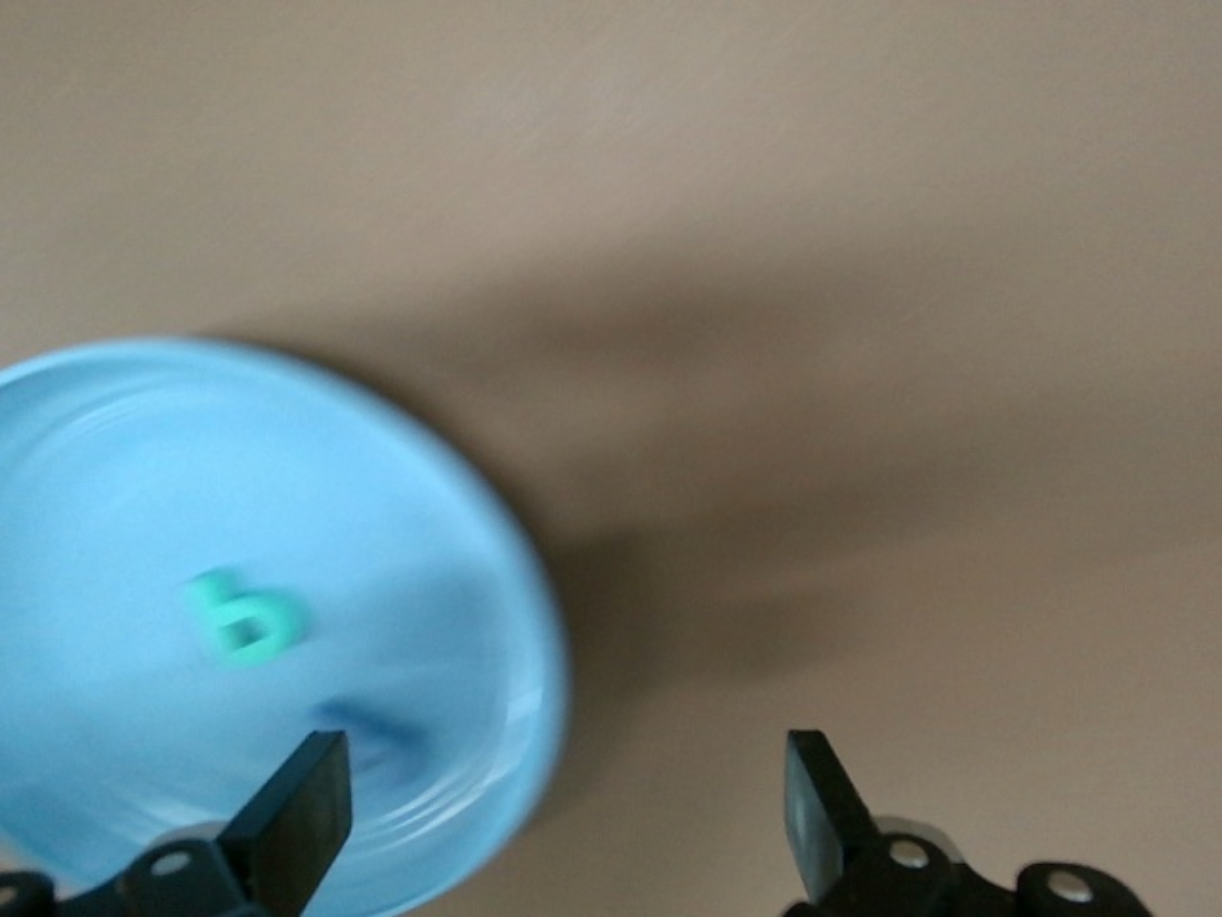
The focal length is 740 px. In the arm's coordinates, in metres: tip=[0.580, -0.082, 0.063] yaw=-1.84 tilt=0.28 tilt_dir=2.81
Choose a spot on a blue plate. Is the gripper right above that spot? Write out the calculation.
Blue plate: pixel (252, 562)
Spot straight below the gripper: (586, 593)
Gap right in the picture ≈ -0.096 m
Gap up in the picture ≈ 0.015 m
Picture right, in the arm's axes = (cos(yaw), sin(yaw)) = (cos(-1.84), sin(-1.84)) = (-0.266, -0.964)
Picture up, in the arm's axes = (-sin(yaw), cos(yaw)) = (0.964, -0.266)
Move = gap right × picture right + gap up × picture up = -0.096 × (-0.266, -0.964) + 0.015 × (0.964, -0.266) = (0.040, 0.089) m
Target = tip + move = (0.580, -0.082) + (0.040, 0.089) = (0.620, 0.007) m
Length of the move = √(0.040² + 0.089²) = 0.098 m
Lined up (within 0.02 m)? 0.098 ≥ 0.02, so no
